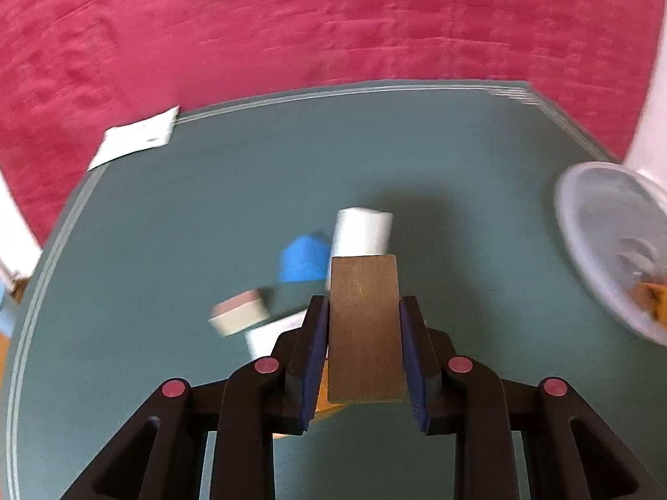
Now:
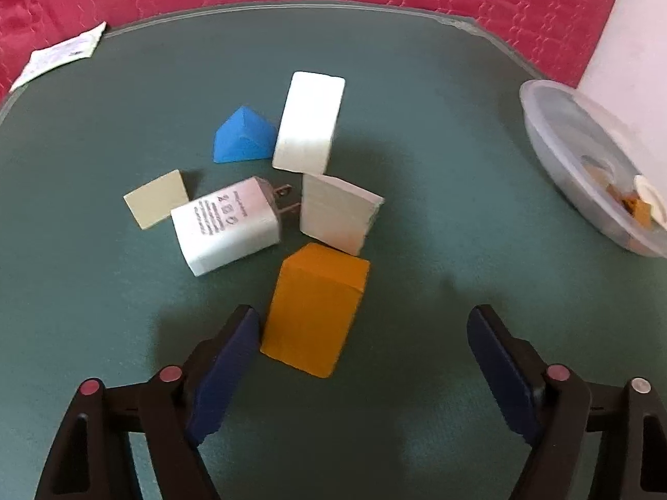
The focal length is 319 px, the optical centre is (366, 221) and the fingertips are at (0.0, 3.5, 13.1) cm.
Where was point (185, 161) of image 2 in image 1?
[259, 277]
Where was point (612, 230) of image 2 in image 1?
[633, 329]
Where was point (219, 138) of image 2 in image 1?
[285, 260]
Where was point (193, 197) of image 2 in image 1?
[267, 311]
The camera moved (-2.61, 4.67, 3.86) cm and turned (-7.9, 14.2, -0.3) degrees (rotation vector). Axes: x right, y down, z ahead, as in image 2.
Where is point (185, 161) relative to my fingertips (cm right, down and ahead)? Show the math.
Same point in image 1: (259, 277)
Lens distortion: too large to triangulate
Depth by eye ≈ 16.6 cm
Right of the camera ≈ -10.8 cm
Down from the camera ≈ -3.6 cm
From the fingertips = (right, down, depth) − fingertips = (-10.8, -3.6, 16.6) − (0.0, 3.5, 13.1) = (-10.8, -7.1, 3.5) cm
Between the fingers? no
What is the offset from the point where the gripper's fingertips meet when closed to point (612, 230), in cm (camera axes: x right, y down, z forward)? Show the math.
Same point in image 1: (633, 329)
Lens distortion: too large to triangulate
Depth by eye ≈ 17.8 cm
Right of the camera ≈ 17.5 cm
Down from the camera ≈ 0.7 cm
From the fingertips = (right, down, depth) − fingertips = (17.5, 0.7, 17.8) − (0.0, 3.5, 13.1) = (17.5, -2.8, 4.7) cm
Between the fingers? no
